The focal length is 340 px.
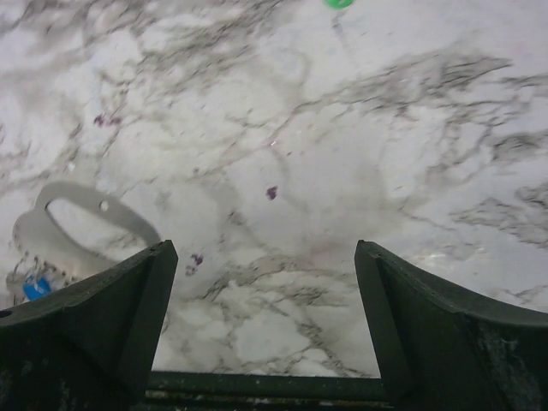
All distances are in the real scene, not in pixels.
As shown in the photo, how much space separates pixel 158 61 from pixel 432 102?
19.8 centimetres

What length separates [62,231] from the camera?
284mm

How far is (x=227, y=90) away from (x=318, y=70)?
6.7 centimetres

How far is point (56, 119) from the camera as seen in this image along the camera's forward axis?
0.275m

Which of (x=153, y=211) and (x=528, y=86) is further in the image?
(x=153, y=211)

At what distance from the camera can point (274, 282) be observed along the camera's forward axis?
25.0cm

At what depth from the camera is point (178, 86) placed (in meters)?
0.250

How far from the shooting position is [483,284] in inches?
8.65

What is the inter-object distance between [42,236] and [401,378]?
308 mm

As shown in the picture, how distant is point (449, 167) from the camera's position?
21.7cm

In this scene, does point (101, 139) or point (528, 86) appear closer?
point (528, 86)

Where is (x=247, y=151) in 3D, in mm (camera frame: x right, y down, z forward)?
(-21, -41, 244)

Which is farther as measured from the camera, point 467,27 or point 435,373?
point 467,27

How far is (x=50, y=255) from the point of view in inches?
11.39

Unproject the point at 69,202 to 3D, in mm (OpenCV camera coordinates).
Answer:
(-174, -5, 280)

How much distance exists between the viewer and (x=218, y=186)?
251 millimetres
